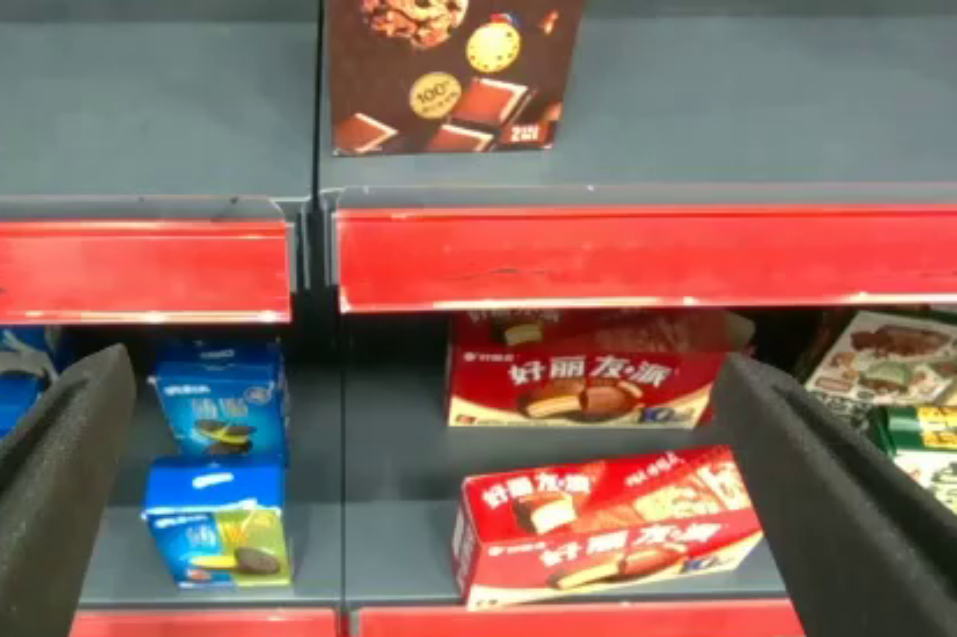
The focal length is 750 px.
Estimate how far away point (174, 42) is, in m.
0.36
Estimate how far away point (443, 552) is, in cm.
65.2
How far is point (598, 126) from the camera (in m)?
0.33
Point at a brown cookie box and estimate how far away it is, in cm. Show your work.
Pixel: (453, 66)
Edge pixels: (327, 69), (571, 69)
Size in the image = 571 - 327 = 244 px
Actual size ≈ 9.7 cm
Depth = focal length × actual size / size in the image = 750 × 9.7 / 244 = 29.8 cm
